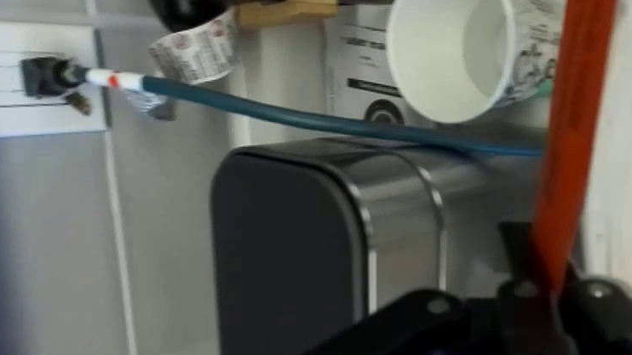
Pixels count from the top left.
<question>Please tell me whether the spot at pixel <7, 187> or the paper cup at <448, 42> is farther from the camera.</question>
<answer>the spot at pixel <7, 187></answer>
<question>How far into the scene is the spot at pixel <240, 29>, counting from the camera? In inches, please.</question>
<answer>18.3 in</answer>
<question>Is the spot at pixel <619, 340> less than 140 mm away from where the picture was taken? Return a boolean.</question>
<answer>true</answer>
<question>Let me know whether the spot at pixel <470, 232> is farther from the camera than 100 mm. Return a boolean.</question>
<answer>true</answer>
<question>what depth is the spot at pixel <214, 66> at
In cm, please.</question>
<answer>43.7 cm</answer>
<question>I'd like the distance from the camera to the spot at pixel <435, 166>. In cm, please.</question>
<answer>30.0 cm</answer>
